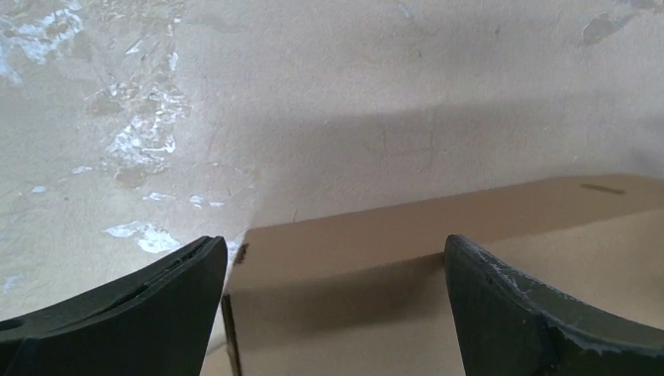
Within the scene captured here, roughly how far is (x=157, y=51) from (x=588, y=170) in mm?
250

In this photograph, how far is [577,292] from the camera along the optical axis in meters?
0.15

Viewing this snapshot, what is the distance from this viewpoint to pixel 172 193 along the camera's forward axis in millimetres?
225

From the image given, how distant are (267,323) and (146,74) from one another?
14.0 centimetres

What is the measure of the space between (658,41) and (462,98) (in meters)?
0.13

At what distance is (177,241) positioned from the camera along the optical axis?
0.23 m

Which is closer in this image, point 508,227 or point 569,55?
point 508,227

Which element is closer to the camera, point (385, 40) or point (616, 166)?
point (385, 40)

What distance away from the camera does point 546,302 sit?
85mm

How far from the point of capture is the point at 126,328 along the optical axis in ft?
0.28

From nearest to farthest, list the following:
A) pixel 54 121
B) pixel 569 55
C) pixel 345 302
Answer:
1. pixel 345 302
2. pixel 54 121
3. pixel 569 55

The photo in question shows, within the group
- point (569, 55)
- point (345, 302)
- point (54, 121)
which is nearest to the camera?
point (345, 302)

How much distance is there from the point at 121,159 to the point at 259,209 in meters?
0.07

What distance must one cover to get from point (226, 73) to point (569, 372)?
0.641 feet

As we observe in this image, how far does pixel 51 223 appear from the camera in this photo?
22.2cm

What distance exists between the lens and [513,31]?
22.5 cm

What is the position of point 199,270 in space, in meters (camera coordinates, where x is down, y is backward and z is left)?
(0.023, -0.124, 0.038)

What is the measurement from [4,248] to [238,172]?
0.401ft

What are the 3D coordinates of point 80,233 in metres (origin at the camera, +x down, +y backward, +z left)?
(0.023, -0.225, 0.128)

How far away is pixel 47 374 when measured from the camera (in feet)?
0.21

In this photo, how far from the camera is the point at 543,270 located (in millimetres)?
149

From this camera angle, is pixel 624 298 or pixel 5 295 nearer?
pixel 624 298

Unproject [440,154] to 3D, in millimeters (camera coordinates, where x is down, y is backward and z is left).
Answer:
(-19, -236, -62)
